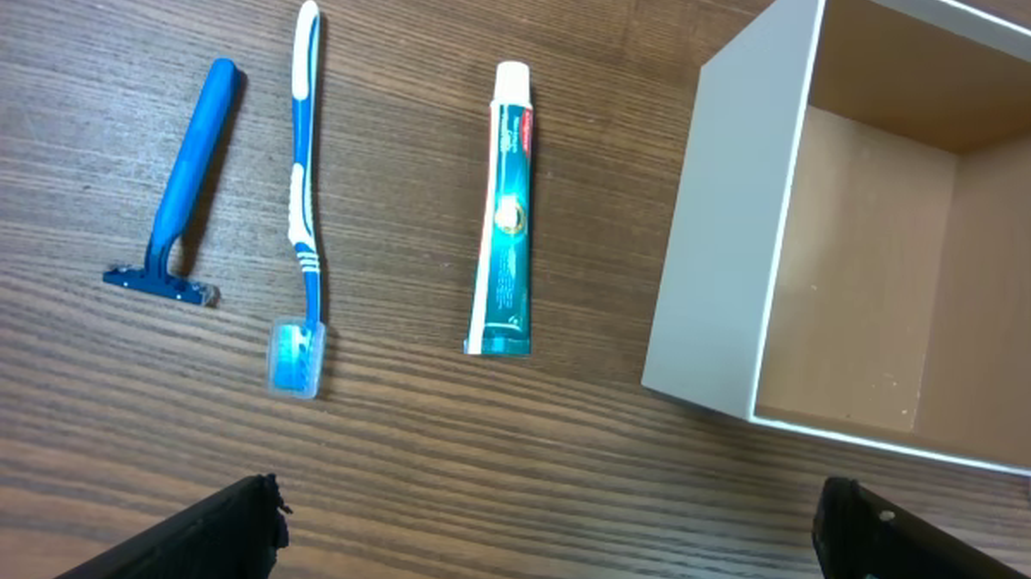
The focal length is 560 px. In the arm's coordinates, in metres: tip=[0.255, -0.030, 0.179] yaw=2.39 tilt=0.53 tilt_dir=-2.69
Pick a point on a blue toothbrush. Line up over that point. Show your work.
Blue toothbrush: at (296, 346)
Going straight down, the gripper lands at: (470, 384)
Error right in the picture ≈ -0.080 m
Error up in the picture ≈ 0.020 m
Picture right, in the arm's axes = (cos(yaw), sin(yaw)) = (cos(2.39), sin(2.39)) = (-0.731, 0.683)
Picture up, in the arm's axes = (-sin(yaw), cos(yaw)) = (-0.683, -0.731)
Move = error right × picture right + error up × picture up = -0.080 × (-0.731, 0.683) + 0.020 × (-0.683, -0.731) = (0.045, -0.069) m
New position = tip + move = (0.255, -0.030) + (0.045, -0.069) = (0.300, -0.099) m
Length of the move = √(0.045² + (-0.069)²) = 0.082 m
Already lined up (within 0.02 m)? 0.082 ≥ 0.02, so no
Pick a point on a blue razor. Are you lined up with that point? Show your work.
Blue razor: at (150, 279)
Going straight down, the gripper lands at: (470, 384)
Error right in the picture ≈ -0.142 m
Error up in the picture ≈ 0.049 m
Picture right, in the arm's axes = (cos(yaw), sin(yaw)) = (cos(2.39), sin(2.39)) = (-0.731, 0.683)
Picture up, in the arm's axes = (-sin(yaw), cos(yaw)) = (-0.683, -0.731)
Move = error right × picture right + error up × picture up = -0.142 × (-0.731, 0.683) + 0.049 × (-0.683, -0.731) = (0.070, -0.133) m
New position = tip + move = (0.255, -0.030) + (0.070, -0.133) = (0.325, -0.163) m
Length of the move = √(0.070² + (-0.133)²) = 0.150 m
Lined up (within 0.02 m)? 0.150 ≥ 0.02, so no
